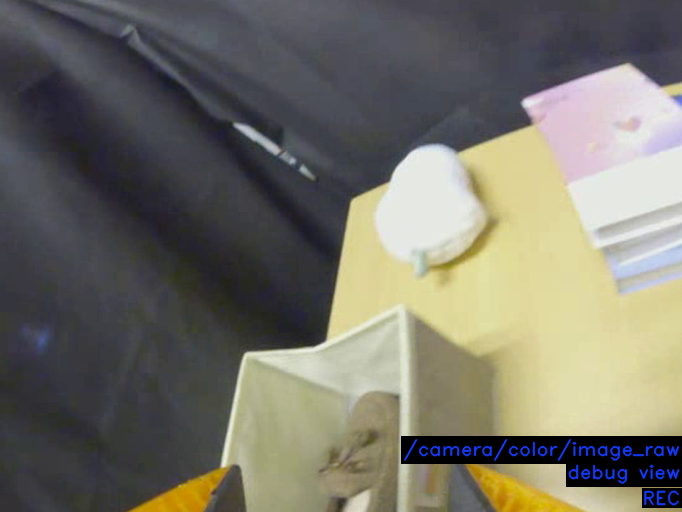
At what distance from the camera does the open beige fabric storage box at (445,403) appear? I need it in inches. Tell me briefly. Roughly 10.9 inches from the viewpoint.
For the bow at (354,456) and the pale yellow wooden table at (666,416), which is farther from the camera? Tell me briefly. That would be the bow.
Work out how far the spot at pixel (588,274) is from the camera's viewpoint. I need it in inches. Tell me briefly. It's about 14.8 inches away.
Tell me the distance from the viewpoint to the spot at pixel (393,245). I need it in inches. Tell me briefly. Looks like 20.1 inches.
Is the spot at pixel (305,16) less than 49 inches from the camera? yes
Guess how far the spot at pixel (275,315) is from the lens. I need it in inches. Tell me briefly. The depth is 28.7 inches.
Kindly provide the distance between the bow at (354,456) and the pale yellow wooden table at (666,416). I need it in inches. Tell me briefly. It comes to 11.6 inches.
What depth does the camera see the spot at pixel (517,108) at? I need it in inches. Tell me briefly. 26.2 inches from the camera.
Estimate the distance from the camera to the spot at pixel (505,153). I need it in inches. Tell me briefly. Around 22.7 inches.
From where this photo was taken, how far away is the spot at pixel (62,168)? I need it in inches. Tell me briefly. I'd estimate 19.8 inches.
